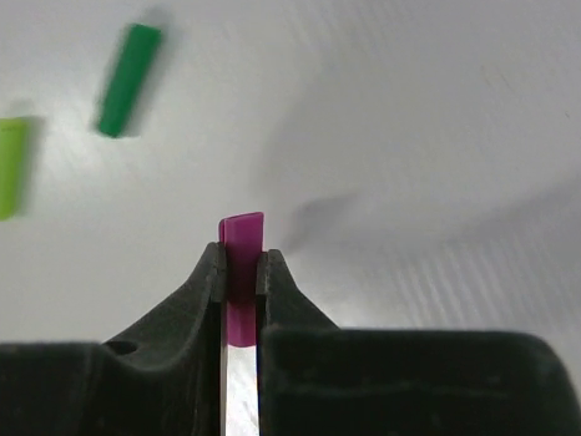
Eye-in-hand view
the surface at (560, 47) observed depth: 14.8 cm.
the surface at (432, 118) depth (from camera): 15.9 cm.
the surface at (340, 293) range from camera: 17.7 cm.
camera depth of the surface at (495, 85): 15.3 cm.
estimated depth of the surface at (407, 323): 17.6 cm.
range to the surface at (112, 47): 17.2 cm.
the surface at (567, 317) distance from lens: 16.6 cm.
